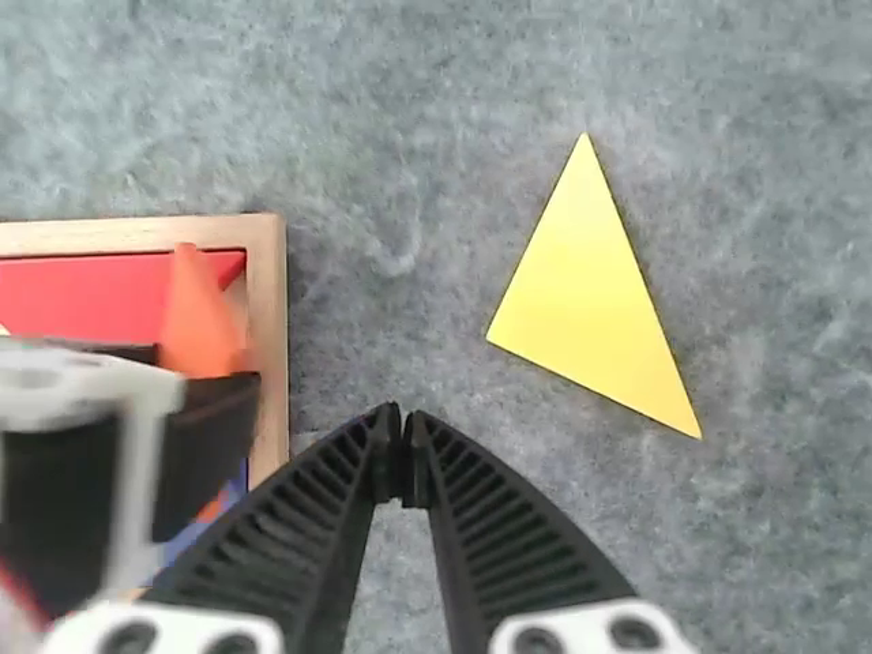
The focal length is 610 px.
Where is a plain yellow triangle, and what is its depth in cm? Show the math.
Position in the image: (593, 301)
Edges: (492, 343), (646, 284)
Apparent span = √((646 - 492)² + (343 - 284)²) = 165 px
Actual span ≈ 4.9 cm
Distance from the camera = focal length · actual span / apparent span = 610 · 4.9 / 165 = 18.1 cm
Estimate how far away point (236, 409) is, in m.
0.151
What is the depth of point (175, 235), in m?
0.194
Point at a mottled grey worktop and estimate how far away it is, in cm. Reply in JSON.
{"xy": [410, 111], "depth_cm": 19.9}
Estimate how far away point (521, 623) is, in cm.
7.5
